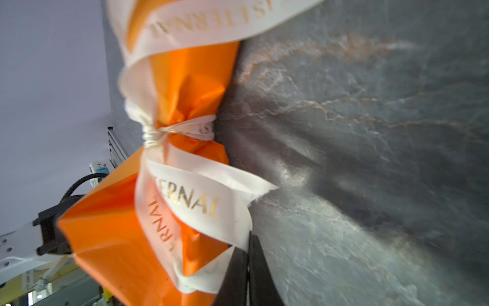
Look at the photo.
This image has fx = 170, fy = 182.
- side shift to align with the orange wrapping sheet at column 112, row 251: 10 cm to the left
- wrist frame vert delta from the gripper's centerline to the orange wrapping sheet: 4 cm down
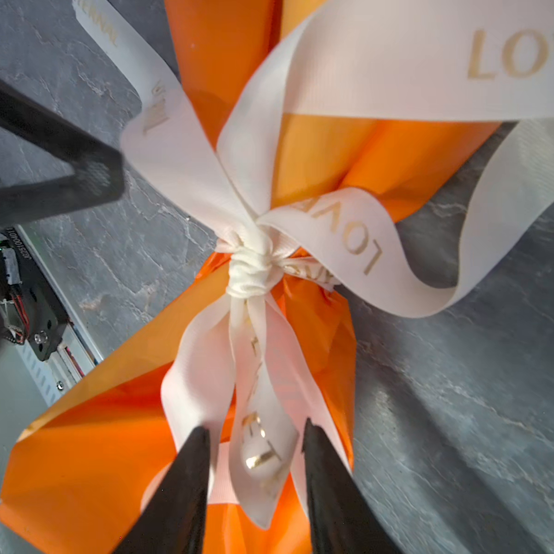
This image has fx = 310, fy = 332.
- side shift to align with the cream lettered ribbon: 4 cm to the right
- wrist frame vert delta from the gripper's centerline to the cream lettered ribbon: 9 cm up
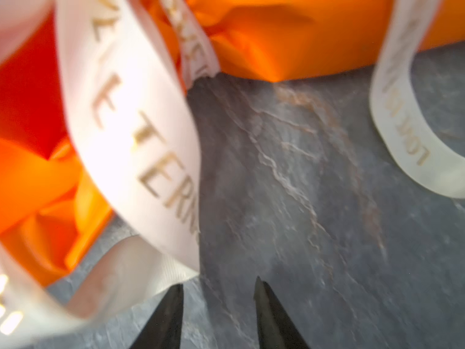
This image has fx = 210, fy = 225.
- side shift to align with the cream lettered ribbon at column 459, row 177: 13 cm to the right
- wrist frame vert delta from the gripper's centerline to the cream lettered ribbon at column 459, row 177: 4 cm up
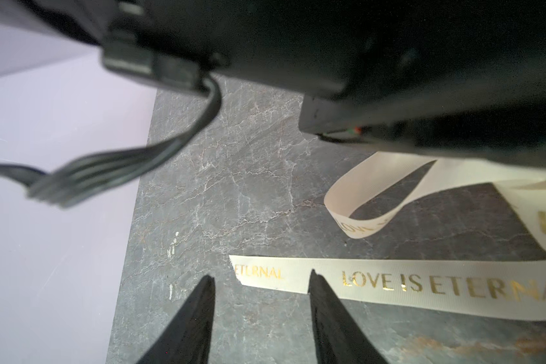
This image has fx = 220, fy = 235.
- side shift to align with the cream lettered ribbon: 13 cm to the right
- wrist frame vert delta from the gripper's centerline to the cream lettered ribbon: 2 cm down
